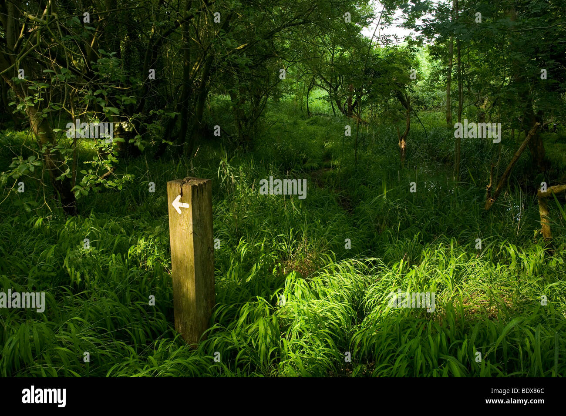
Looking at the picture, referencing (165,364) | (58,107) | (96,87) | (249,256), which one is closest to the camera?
(165,364)

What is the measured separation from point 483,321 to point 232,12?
14.7 feet

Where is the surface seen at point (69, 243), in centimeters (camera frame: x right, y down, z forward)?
(-199, 33, 360)

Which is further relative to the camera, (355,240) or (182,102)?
(182,102)

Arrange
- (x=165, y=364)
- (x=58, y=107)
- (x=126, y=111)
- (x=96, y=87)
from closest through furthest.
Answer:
1. (x=165, y=364)
2. (x=58, y=107)
3. (x=96, y=87)
4. (x=126, y=111)

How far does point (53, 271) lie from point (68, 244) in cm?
35

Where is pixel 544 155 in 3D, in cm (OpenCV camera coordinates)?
(414, -83, 613)

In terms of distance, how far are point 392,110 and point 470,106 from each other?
8.30 feet

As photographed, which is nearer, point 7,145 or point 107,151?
point 107,151

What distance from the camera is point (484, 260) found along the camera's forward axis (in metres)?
3.71

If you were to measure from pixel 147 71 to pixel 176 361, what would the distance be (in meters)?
4.37

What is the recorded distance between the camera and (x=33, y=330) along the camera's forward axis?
7.81 feet

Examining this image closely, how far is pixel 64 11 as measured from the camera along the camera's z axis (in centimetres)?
499

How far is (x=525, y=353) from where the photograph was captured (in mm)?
2514

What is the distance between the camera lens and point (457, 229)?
14.3ft

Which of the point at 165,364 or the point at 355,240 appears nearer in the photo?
the point at 165,364

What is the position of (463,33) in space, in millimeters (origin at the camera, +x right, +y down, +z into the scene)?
(1873, -1814, 4023)

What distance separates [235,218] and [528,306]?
2755mm

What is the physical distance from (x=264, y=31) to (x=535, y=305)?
4.96 m

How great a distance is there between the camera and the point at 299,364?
2396mm

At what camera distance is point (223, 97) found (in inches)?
328

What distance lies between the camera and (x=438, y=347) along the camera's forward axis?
2.49 meters

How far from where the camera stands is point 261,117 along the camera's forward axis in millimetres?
7480
